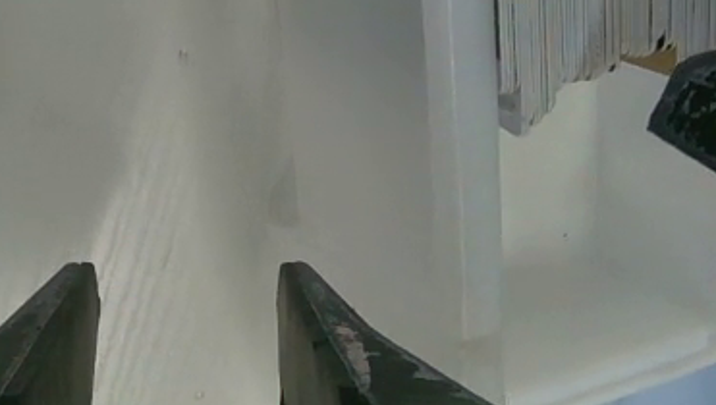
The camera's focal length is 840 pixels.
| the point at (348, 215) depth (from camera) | 20.5 cm |
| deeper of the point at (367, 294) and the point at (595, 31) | The point at (367, 294) |
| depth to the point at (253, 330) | 21.7 cm |
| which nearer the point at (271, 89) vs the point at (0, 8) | The point at (0, 8) |
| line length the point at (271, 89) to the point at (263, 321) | 6.0 cm |
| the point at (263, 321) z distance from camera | 21.8 cm |
